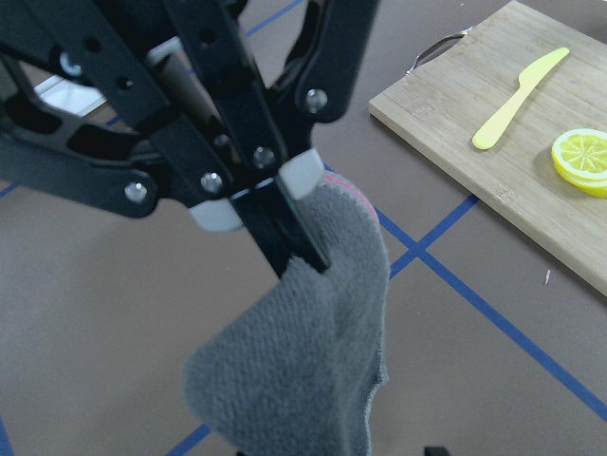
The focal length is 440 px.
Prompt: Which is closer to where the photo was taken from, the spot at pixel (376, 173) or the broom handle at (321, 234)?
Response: This photo doesn't show any broom handle.

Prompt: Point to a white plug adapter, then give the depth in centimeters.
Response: No white plug adapter in view, so I can't say.

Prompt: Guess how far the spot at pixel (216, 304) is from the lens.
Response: 41.8 cm from the camera.

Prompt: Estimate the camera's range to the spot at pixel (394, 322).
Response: 38.1 cm from the camera.

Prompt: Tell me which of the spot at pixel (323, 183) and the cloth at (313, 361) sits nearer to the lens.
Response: It's the cloth at (313, 361).

